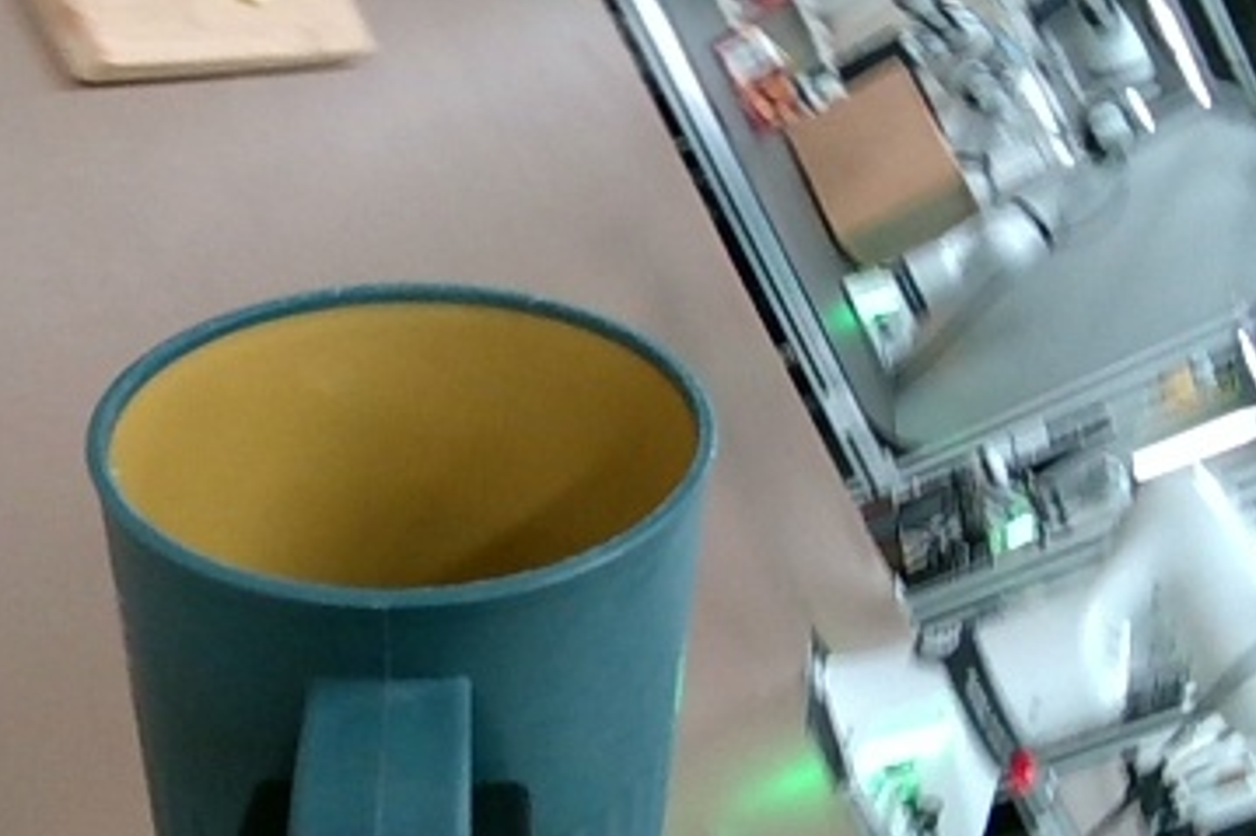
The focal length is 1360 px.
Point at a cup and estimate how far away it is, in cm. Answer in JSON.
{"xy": [404, 508], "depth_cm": 21.1}
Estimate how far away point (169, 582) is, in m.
0.151
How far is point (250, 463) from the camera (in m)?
0.199
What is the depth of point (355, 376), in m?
0.205
